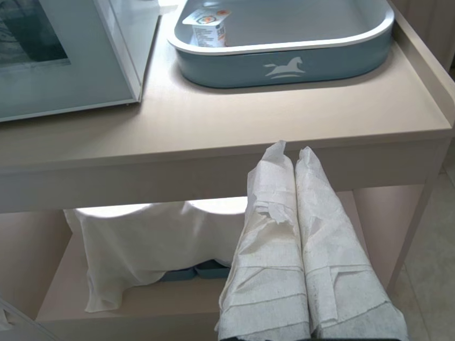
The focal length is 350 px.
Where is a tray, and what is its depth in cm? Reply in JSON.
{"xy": [272, 46], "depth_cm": 47.2}
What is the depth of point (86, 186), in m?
0.473
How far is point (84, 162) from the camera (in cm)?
43.8
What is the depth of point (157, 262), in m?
0.782
